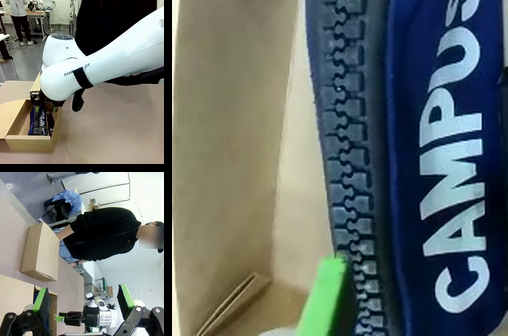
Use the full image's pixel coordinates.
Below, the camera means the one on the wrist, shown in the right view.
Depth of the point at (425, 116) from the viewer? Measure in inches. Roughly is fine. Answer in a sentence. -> In this image, the depth of the point at (425, 116) is roughly 8 inches.
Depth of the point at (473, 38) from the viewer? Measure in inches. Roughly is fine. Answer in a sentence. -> The point at (473, 38) has a depth from the camera of 9 inches.
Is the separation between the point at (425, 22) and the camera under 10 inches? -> yes
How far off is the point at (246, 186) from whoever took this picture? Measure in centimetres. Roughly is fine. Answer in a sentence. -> The estimated depth of the point at (246, 186) from the camera is 29 centimetres.
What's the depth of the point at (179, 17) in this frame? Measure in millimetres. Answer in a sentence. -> The point at (179, 17) has a depth from the camera of 211 millimetres.
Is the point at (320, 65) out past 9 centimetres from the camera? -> yes
